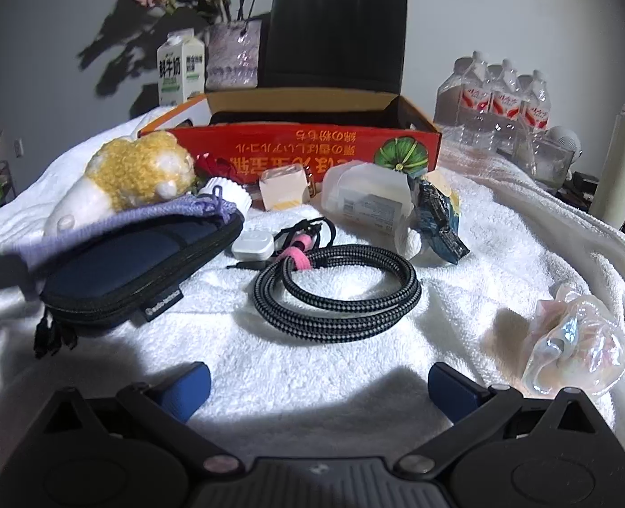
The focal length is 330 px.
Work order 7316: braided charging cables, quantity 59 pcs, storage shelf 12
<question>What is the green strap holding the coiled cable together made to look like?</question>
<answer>The strap around the cable is pink, not green.</answer>
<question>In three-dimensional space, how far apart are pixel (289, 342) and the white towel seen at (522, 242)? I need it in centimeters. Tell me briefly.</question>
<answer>Close to 22.9 cm.</answer>
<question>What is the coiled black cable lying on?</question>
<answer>A white towel-like cloth</answer>
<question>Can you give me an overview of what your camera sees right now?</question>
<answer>Your gripper's two blue-tipped fingers are at the bottom of the view, facing a surface covered in white cloth. On it are several items, including a coiled cable, a dark zippered case, a yellow and white plush toy and a clear plastic container. Behind them are an open cardboard box, a carton and some plastic bottles.</answer>
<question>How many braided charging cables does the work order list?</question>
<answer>59 pcs</answer>
